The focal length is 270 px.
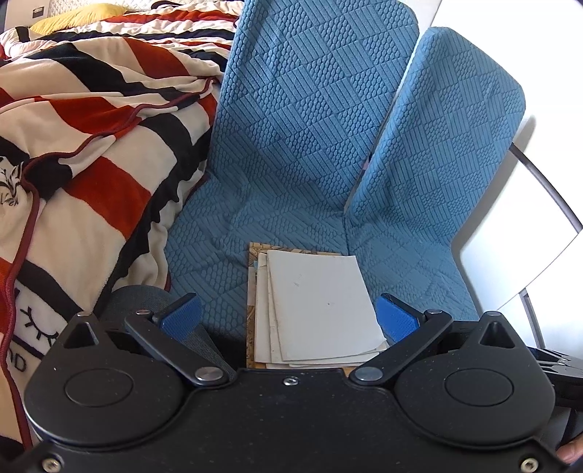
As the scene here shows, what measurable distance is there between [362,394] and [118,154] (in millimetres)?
430

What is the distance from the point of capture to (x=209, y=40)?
800mm

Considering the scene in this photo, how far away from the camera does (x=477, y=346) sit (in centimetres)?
6.2

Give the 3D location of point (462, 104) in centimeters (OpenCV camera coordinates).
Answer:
(38.7, -28.0, 47.4)

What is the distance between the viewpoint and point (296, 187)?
655 millimetres

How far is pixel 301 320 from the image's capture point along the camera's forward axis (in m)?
0.39

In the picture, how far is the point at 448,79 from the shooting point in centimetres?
44.1

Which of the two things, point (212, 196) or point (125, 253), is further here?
point (212, 196)

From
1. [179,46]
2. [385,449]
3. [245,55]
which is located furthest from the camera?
[179,46]

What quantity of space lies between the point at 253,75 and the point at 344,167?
29.0cm

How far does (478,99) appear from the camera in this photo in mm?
460

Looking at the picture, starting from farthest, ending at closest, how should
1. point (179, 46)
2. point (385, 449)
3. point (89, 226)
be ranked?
point (179, 46) > point (89, 226) > point (385, 449)

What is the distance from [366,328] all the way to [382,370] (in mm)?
373

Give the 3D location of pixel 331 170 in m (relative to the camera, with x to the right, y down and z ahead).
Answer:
(0.095, -0.138, 0.620)

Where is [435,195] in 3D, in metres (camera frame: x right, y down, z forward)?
(0.378, -0.087, 0.630)

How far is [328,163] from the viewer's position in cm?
61.1

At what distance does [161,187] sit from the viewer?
41.8 cm

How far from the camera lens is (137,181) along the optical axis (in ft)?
1.17

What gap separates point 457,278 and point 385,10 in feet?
2.24

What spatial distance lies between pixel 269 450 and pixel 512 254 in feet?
2.68

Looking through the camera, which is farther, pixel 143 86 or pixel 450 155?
pixel 450 155

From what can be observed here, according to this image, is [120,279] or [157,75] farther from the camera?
[157,75]

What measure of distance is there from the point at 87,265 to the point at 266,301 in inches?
10.18
